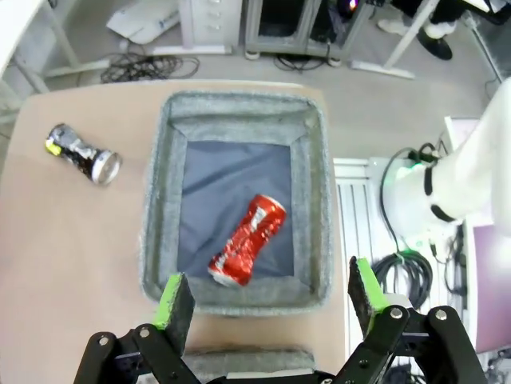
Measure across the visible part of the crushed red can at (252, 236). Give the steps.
Real span: about 12.4 cm
Endpoints: (221, 283), (276, 201)
Span in the image = sqrt((276 - 221)^2 + (283 - 201)^2) = 99 px
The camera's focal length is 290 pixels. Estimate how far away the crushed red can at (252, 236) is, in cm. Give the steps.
Distance from the camera = focal length * real span / span in the image = 290 * 12.4 / 99 = 36.3 cm
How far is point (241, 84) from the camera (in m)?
0.478
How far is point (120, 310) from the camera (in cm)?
36.0
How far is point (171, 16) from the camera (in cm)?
152.6
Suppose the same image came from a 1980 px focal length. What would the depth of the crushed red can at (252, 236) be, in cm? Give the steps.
Distance from the camera = focal length * real span / span in the image = 1980 * 12.4 / 99 = 248.0 cm
